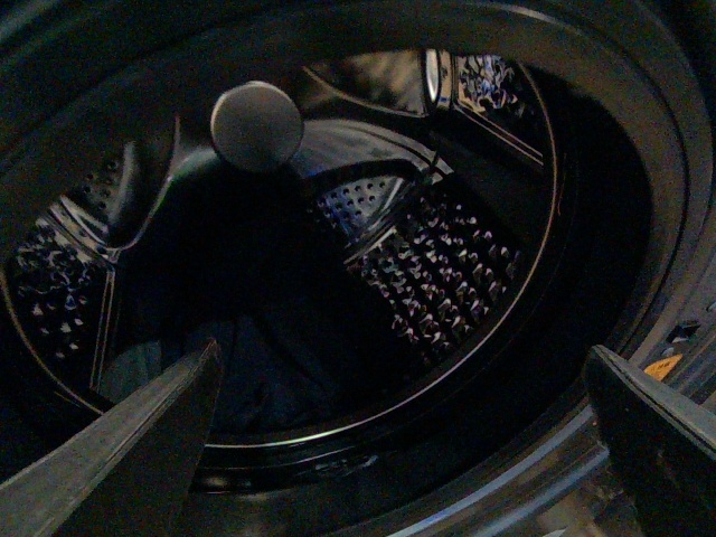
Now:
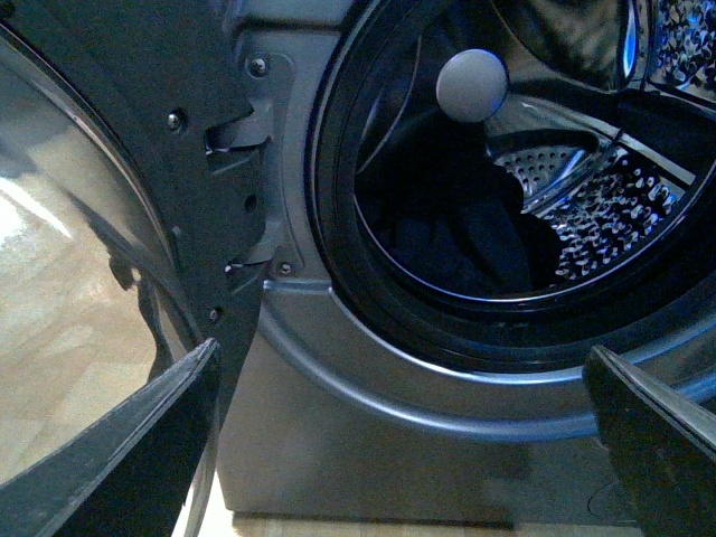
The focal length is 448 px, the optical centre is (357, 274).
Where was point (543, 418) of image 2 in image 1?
out of view
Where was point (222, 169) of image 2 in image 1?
out of view
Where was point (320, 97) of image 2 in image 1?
out of view
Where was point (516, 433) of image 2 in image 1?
out of view
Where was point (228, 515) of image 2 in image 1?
out of view
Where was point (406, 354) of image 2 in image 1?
out of view
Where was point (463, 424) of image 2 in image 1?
out of view
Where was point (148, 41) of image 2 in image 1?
out of view
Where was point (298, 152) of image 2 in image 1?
out of view
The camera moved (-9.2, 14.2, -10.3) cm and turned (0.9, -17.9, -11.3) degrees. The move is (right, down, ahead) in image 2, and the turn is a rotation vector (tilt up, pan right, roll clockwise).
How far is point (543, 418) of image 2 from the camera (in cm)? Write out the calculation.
Same point in image 1: out of view, so can't triangulate
Depth: about 46.2 cm
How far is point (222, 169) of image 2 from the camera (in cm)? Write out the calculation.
Same point in image 1: out of view, so can't triangulate
Depth: about 25.8 cm
